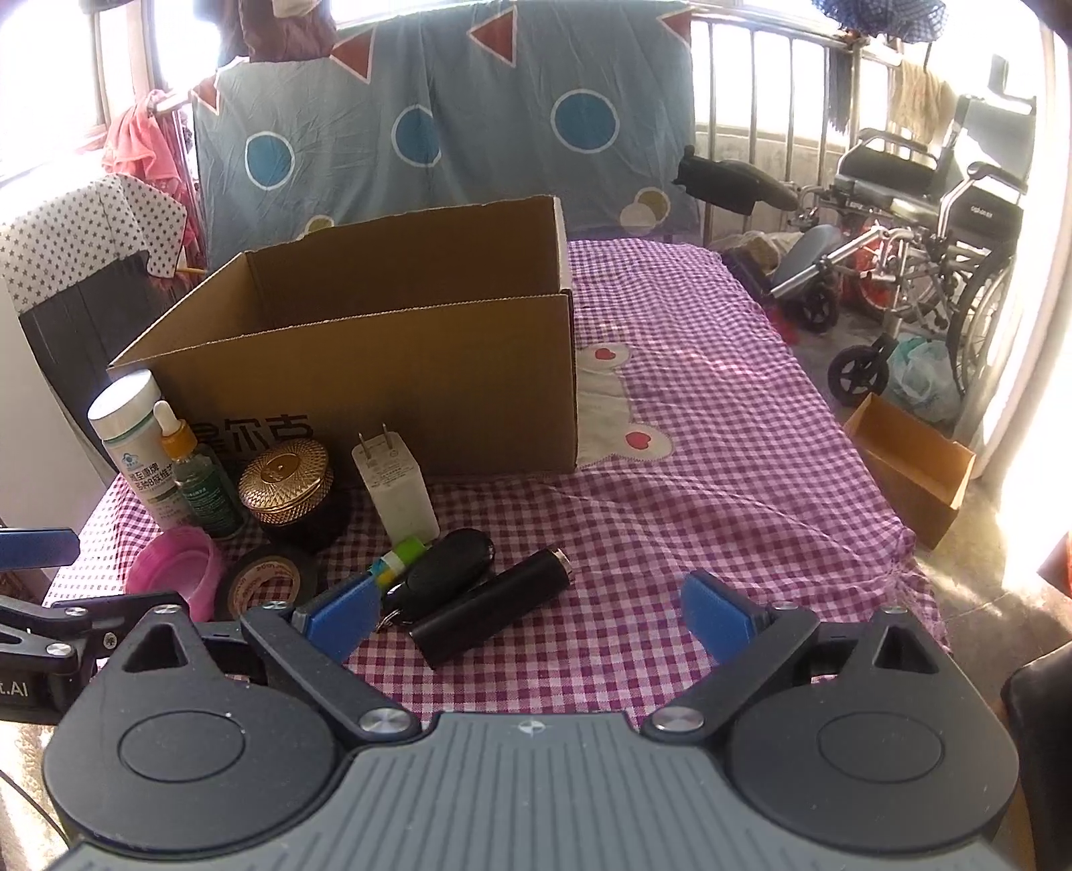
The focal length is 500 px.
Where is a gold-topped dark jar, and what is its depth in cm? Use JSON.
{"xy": [285, 488], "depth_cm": 22.9}
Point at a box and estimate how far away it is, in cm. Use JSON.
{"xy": [429, 325], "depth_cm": 21.7}
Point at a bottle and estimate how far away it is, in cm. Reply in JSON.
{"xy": [199, 476], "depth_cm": 23.3}
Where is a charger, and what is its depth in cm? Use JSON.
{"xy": [388, 470], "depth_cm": 22.8}
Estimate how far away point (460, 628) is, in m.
0.19
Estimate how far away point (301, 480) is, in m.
0.23
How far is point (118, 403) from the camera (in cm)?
20.3
